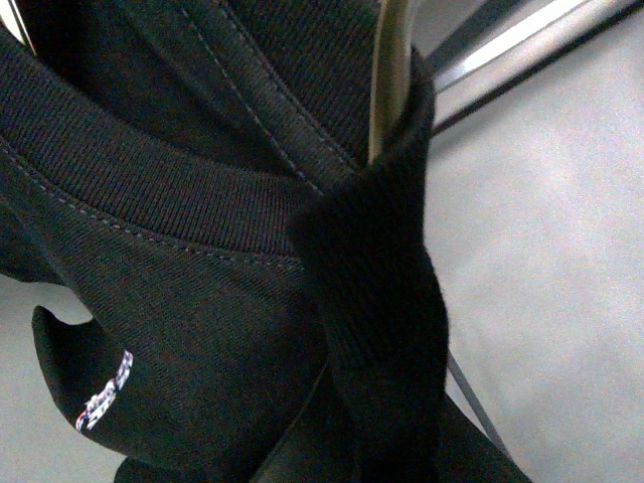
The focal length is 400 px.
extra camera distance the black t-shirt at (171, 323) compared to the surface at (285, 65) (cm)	2.4
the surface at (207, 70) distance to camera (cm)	7.9
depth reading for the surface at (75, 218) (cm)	9.1
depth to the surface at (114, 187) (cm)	9.0
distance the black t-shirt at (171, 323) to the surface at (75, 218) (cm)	3.2
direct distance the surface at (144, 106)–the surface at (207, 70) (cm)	2.5
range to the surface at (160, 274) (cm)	9.2
